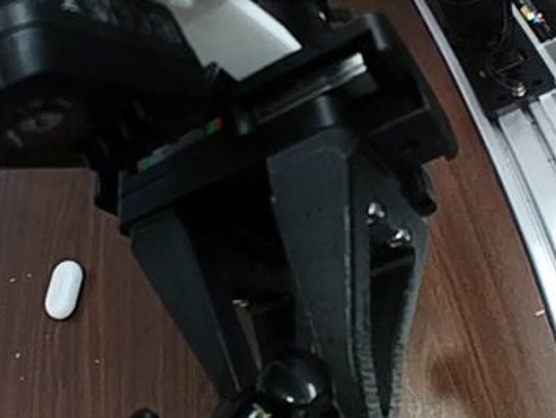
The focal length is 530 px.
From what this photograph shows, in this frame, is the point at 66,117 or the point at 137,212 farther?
the point at 137,212

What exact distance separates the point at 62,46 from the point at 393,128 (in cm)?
8.9

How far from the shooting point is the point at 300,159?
4.61 inches

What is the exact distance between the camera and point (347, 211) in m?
0.11

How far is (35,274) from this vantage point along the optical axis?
1.989 feet

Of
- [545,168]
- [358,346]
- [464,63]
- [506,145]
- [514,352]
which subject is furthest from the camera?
[464,63]

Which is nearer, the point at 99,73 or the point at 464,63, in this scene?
the point at 99,73

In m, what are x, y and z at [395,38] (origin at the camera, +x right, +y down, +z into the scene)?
(0.029, -0.041, 0.123)

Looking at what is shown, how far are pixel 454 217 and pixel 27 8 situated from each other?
382mm

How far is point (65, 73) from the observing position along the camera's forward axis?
0.216ft

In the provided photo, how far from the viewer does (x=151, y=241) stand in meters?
0.14

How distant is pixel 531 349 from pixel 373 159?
0.27 m

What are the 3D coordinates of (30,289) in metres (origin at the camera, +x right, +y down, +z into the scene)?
(-0.303, 0.105, 0.599)

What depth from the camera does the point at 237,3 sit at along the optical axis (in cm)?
11.3

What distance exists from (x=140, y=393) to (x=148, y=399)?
0.036ft

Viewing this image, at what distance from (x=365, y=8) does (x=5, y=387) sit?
1.970 ft

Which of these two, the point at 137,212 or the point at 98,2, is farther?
the point at 137,212

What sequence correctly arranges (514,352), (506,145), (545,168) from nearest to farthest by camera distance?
(514,352), (545,168), (506,145)

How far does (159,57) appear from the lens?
0.276 feet

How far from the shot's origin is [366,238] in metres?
0.12

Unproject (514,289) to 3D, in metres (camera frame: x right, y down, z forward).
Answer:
(0.170, 0.060, 0.354)

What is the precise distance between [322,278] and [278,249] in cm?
4.5

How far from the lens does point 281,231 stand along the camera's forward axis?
0.12m
